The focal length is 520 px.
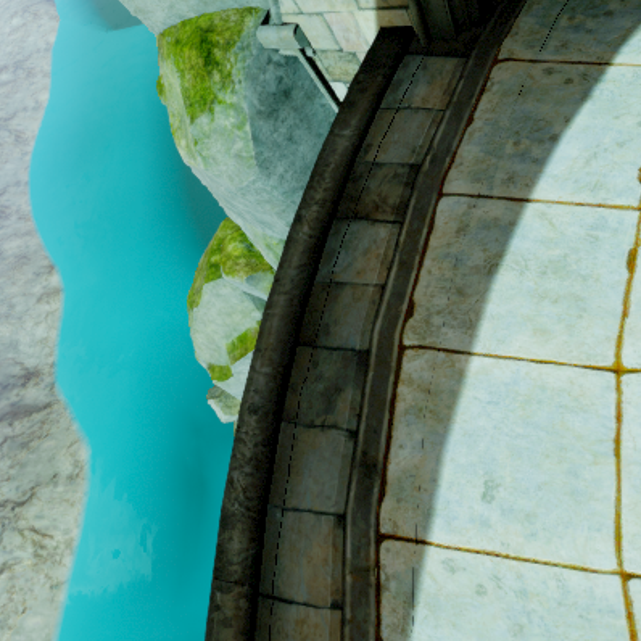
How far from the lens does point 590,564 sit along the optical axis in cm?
224

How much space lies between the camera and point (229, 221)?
42.4 ft

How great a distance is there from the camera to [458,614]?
2412 mm

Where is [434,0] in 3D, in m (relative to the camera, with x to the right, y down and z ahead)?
(0.73, -2.07, 3.27)

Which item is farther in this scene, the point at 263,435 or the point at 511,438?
the point at 263,435

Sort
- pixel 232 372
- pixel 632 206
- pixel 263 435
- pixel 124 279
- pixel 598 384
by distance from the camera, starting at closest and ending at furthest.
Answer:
pixel 598 384, pixel 632 206, pixel 263 435, pixel 232 372, pixel 124 279

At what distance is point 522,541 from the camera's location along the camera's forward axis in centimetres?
238

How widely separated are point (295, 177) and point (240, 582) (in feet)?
14.7

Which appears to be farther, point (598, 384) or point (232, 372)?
point (232, 372)

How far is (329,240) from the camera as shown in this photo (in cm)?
346

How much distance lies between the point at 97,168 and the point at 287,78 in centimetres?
3591

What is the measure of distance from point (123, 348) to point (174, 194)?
12448 millimetres

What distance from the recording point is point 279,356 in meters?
3.23

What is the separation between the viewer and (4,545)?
76.7 feet

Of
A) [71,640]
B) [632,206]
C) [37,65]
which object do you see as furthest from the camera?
[37,65]

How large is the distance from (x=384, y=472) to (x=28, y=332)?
106 ft

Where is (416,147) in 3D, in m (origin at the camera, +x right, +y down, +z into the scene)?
(0.63, -1.15, 3.37)

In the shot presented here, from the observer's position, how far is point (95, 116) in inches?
1556

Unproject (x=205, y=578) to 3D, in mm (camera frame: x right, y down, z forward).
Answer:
(-5087, 11292, 23003)

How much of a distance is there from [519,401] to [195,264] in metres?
29.6

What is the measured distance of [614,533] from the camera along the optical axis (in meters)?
2.24

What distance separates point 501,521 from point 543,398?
1.99 ft

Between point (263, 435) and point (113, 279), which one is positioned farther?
point (113, 279)
